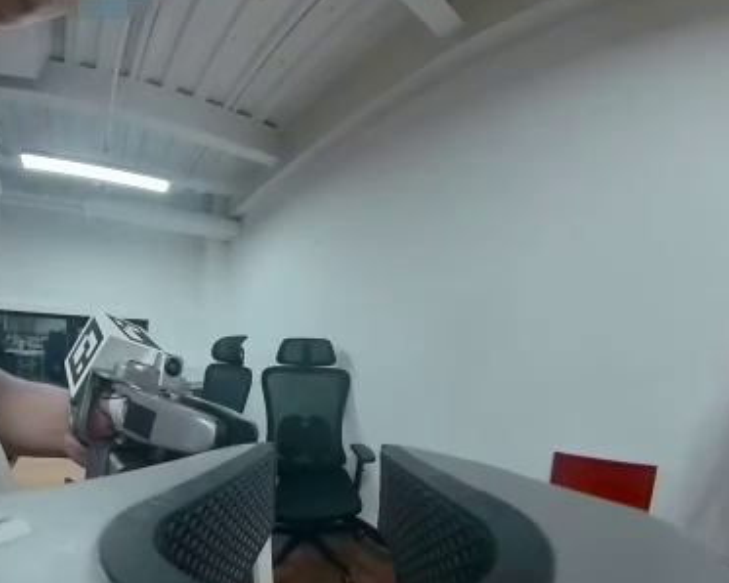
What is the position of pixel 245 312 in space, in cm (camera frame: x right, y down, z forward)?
(-80.9, 13.5, 190.1)

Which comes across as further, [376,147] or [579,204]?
[376,147]

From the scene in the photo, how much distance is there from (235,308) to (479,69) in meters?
1.966

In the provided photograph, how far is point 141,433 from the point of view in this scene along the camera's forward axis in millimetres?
164

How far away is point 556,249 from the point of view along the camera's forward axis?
80.7 centimetres

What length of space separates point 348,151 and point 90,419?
1.379 meters

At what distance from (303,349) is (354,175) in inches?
31.58

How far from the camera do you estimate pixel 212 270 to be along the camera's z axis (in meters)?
2.032

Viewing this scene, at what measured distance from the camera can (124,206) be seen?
1.498 metres

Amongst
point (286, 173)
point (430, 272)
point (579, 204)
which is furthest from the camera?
point (286, 173)

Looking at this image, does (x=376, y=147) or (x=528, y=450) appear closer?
(x=528, y=450)

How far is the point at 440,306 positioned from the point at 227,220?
1.656 m

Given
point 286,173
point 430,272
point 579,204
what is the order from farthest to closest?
point 286,173, point 430,272, point 579,204

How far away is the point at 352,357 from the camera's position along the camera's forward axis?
4.255ft

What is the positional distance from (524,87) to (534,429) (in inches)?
43.00

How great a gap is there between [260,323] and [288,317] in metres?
0.292

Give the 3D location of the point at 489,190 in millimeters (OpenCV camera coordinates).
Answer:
(412, -331, 929)

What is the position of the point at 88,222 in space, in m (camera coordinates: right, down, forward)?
(-1.858, -0.515, 1.509)

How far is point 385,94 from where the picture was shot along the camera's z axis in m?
1.060

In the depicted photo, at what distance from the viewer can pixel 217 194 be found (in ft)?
5.991

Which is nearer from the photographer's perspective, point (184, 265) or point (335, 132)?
point (335, 132)

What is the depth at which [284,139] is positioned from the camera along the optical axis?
1448mm

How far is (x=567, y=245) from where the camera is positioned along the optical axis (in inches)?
30.93
